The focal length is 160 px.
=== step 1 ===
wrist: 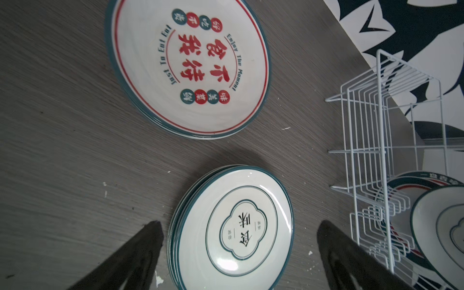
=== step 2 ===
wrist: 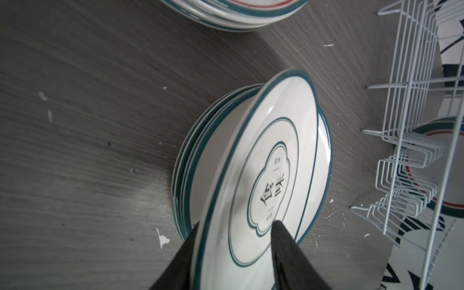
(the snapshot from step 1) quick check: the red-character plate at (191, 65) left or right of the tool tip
left

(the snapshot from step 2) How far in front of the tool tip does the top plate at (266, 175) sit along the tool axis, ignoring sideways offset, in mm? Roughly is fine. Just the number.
36

